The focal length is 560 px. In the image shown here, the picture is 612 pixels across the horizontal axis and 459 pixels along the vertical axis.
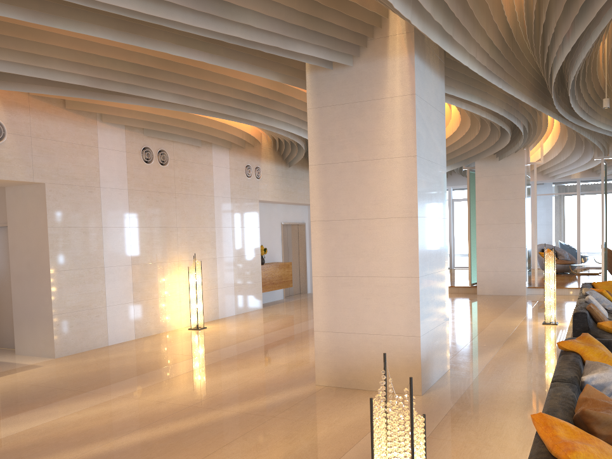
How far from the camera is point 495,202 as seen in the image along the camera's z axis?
14.6 m

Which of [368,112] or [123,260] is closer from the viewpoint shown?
[368,112]

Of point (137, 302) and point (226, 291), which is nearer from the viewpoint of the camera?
point (137, 302)

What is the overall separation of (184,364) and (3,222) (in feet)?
13.1

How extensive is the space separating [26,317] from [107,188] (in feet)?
7.81

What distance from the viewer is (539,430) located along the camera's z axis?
2915mm

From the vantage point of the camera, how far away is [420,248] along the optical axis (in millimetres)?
5848

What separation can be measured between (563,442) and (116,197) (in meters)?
8.41

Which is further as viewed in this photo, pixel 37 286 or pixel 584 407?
pixel 37 286

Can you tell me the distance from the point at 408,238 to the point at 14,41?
14.6ft

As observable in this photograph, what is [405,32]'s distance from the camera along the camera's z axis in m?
5.85

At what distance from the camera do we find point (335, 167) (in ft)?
20.4

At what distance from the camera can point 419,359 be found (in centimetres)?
578

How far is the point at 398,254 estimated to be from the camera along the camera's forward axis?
5.88 m

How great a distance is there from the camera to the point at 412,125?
19.1 ft

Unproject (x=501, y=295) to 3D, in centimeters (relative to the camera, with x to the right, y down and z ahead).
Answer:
(514, 172, 1454)

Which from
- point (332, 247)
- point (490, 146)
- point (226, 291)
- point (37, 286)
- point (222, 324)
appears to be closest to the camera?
point (332, 247)

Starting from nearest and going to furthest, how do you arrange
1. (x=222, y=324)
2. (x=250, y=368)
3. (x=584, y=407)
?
(x=584, y=407), (x=250, y=368), (x=222, y=324)

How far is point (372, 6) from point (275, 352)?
492 cm

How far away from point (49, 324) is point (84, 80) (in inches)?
151

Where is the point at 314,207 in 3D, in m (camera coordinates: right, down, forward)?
(0.09, -0.24, 6.35)

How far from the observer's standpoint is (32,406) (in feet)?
19.5

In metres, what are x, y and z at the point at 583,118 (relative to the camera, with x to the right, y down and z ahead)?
(4.56, -1.82, 9.24)
